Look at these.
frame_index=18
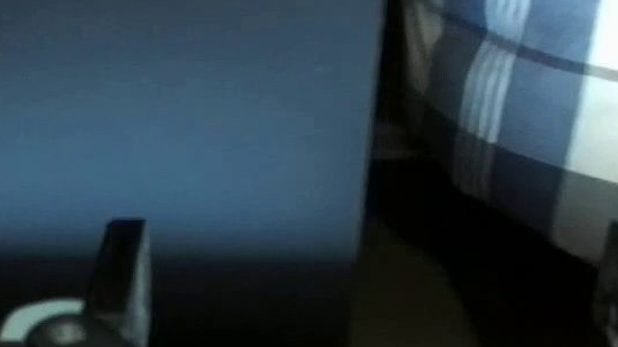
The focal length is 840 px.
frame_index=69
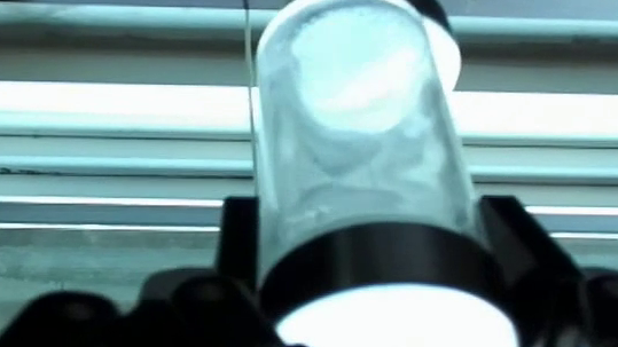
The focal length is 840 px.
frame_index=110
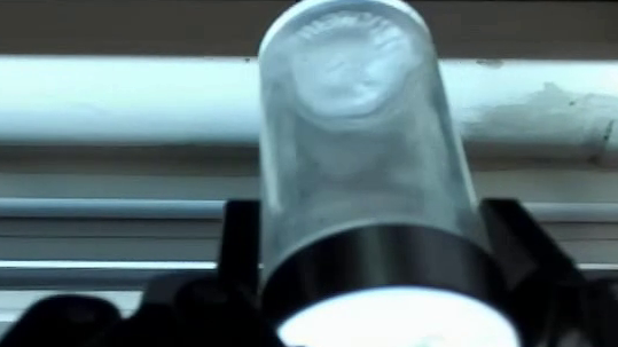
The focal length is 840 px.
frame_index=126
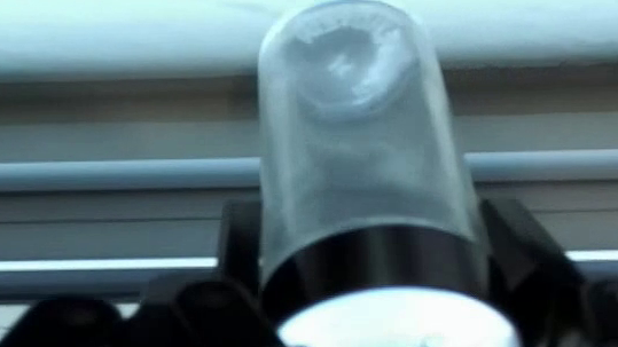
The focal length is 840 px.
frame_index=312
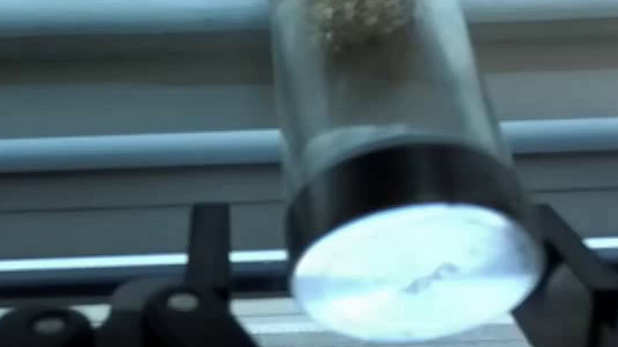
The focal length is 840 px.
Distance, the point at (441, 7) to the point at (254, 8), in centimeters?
5.8

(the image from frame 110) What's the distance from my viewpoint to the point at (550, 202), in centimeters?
41.9

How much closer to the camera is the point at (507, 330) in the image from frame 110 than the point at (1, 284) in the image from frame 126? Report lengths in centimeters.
10.7

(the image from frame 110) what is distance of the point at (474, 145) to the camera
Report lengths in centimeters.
42.3

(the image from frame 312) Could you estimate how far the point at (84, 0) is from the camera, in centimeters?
20.9

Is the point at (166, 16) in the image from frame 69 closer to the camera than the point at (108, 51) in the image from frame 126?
No.

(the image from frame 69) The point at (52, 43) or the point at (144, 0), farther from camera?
point at (52, 43)

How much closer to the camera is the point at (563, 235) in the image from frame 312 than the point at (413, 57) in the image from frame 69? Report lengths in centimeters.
3.0

